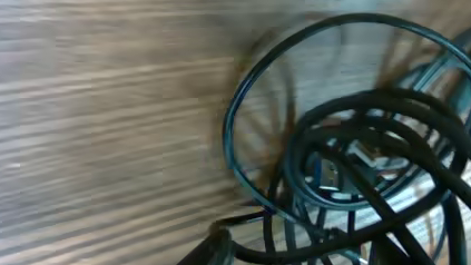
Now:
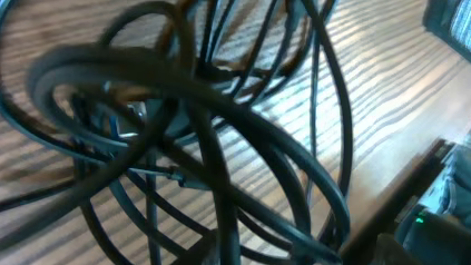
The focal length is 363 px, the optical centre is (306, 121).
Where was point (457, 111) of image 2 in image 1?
out of view
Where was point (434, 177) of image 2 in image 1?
out of view
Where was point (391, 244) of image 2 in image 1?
on the gripper
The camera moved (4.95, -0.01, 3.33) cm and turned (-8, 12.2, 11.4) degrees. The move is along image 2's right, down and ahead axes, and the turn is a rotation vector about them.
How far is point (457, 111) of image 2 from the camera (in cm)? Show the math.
In image 1: out of view, so can't triangulate
Estimated depth ≈ 49.5 cm
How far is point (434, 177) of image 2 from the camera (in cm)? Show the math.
In image 1: out of view, so can't triangulate
Estimated depth ≈ 41.2 cm
